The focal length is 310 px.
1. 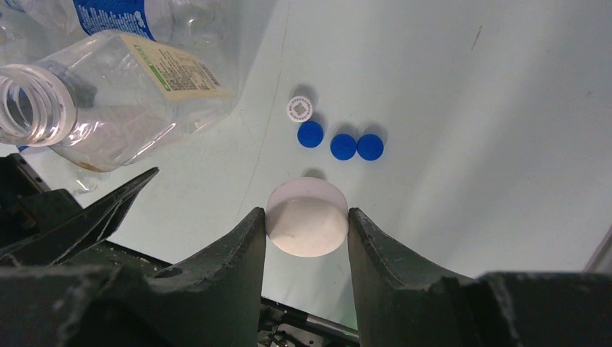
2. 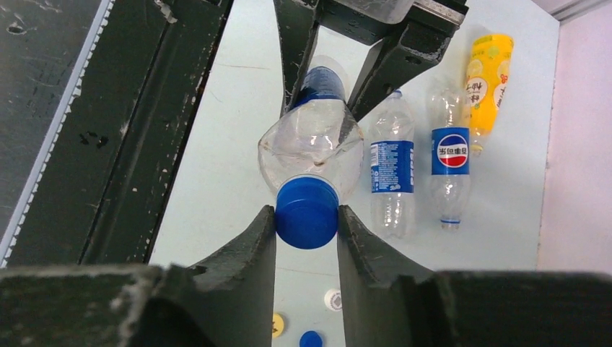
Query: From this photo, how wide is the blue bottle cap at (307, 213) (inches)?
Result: about 1.0 inches
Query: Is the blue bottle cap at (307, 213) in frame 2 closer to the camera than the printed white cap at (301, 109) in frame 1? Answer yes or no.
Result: yes
